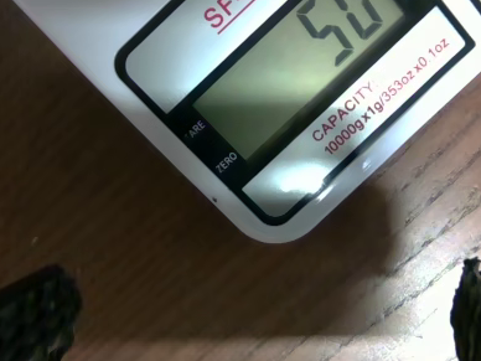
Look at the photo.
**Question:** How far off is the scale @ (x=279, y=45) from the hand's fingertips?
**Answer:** 5.9 centimeters

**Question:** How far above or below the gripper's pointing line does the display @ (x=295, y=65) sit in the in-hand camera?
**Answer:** 4.9 centimeters up

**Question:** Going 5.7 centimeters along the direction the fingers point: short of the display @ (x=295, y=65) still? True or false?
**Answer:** false

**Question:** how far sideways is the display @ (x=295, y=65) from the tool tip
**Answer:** 0.7 centimeters to the right

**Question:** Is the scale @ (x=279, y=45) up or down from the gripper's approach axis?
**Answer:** up

